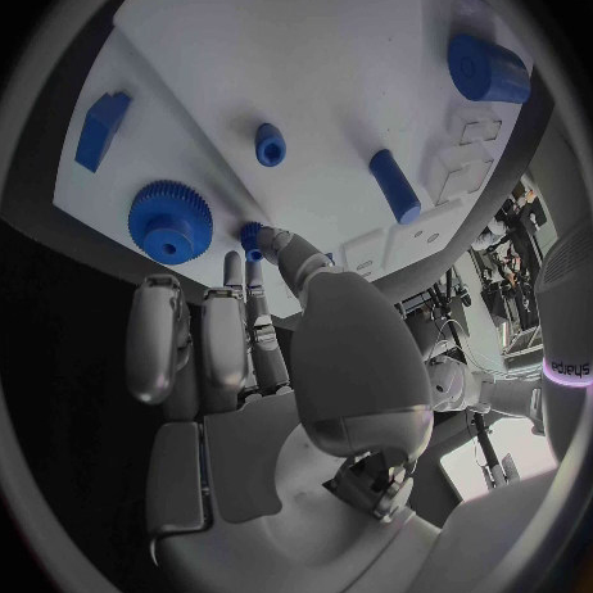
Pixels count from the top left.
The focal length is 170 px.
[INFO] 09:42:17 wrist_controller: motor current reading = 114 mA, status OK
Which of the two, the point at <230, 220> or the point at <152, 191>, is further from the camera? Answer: The point at <230, 220>.
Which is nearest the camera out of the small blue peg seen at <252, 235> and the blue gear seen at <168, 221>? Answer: The blue gear.
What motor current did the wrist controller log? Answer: The wrist controller logged a motor current of 114 mA.
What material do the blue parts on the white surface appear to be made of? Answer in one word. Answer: Plastic
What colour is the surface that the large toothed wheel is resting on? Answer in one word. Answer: White
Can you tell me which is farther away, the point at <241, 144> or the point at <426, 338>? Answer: The point at <426, 338>.
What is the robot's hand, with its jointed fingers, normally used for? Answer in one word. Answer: Grasping
